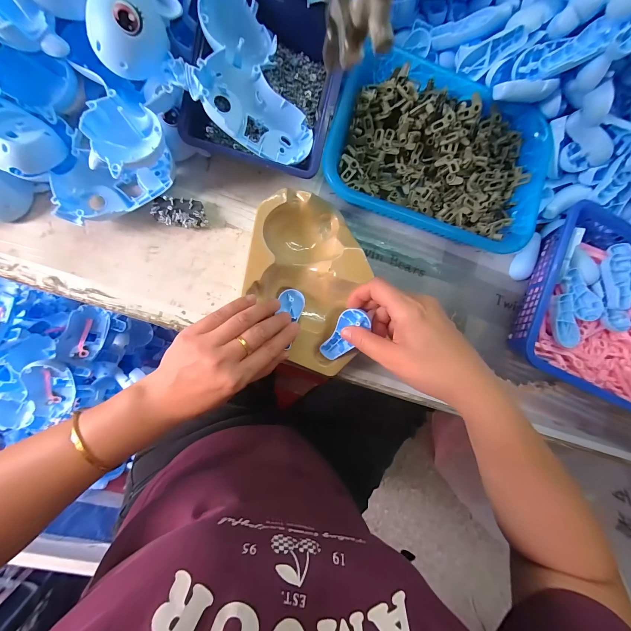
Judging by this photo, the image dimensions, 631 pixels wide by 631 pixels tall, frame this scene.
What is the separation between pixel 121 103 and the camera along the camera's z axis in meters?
0.266

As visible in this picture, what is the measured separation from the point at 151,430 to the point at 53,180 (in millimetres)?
265

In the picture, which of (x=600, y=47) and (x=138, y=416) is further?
(x=600, y=47)

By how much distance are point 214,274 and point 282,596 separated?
0.287 meters

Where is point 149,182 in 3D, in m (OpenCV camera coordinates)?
(-0.184, -0.148, 0.307)

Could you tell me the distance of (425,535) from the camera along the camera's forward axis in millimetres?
1061

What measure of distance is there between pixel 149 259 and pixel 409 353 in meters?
0.296

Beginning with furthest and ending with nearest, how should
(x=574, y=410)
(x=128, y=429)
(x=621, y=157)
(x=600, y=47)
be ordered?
(x=574, y=410), (x=621, y=157), (x=600, y=47), (x=128, y=429)

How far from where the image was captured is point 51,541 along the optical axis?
0.544 meters

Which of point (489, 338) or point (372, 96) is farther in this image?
point (489, 338)

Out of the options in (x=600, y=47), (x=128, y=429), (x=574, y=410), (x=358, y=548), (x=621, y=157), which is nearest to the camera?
(x=358, y=548)

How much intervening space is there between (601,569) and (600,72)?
18.45 inches

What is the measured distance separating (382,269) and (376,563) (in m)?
0.290

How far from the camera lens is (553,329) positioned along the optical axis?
35.6 centimetres

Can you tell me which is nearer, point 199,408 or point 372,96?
point 199,408

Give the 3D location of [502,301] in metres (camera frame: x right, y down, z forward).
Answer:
(0.257, -0.020, 0.382)

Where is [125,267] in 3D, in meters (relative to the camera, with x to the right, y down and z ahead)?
(-0.213, -0.054, 0.310)

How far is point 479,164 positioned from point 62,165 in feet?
1.498

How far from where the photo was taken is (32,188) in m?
0.293

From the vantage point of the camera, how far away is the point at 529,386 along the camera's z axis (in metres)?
0.380

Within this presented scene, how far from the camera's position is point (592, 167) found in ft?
1.099

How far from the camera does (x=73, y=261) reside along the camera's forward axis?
11.95 inches

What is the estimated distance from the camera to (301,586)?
16.9 cm
